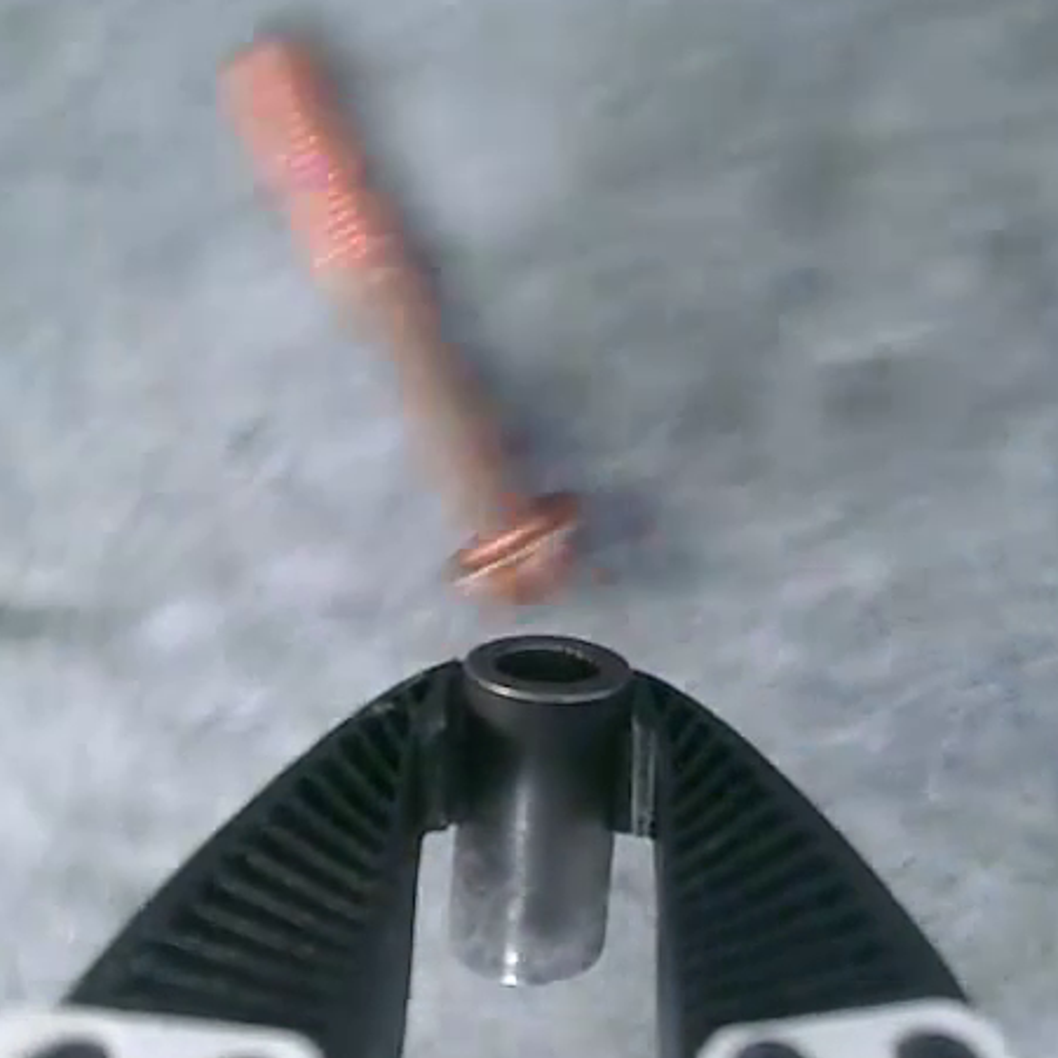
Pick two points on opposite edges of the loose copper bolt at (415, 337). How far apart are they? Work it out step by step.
Real size ≈ 7.9 cm
Edges: (267, 38), (543, 595)
Apparent size = √((543 - 267)² + (595 - 38)²) = 622 px
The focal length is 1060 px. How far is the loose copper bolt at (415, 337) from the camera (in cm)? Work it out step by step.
Depth = focal length × real size / apparent size = 1060 × 7.9 / 622 = 13.5 cm
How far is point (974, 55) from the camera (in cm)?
12.3
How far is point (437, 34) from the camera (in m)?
0.13
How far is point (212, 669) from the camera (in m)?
0.16
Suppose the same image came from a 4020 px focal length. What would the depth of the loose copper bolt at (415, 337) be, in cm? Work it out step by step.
Depth = focal length × real size / apparent size = 4020 × 7.9 / 622 = 51.1 cm
